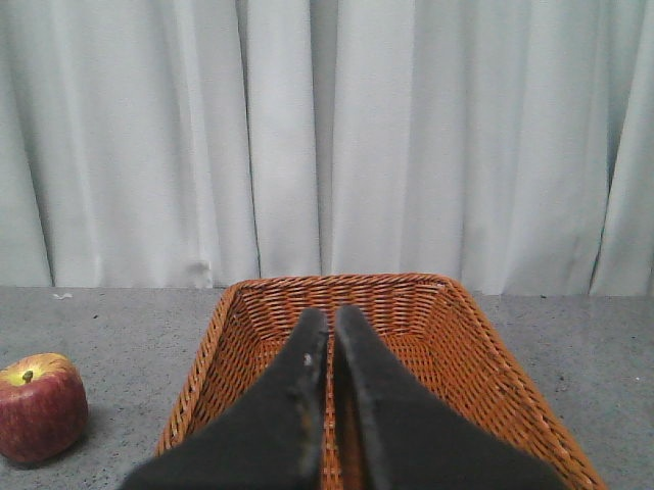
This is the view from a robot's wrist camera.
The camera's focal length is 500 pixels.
**Is the surface at <409, 304> located more distant from the camera compared to the surface at <438, 410>? Write 1 for yes and 0 for no.**
1

**Work out how far the surface at <197, 112> is from the surface at <438, 410>. In mm, please.**
Around 567 millimeters.

**distance from camera to the surface at <311, 88> in mm?**
Maybe 578 millimeters.

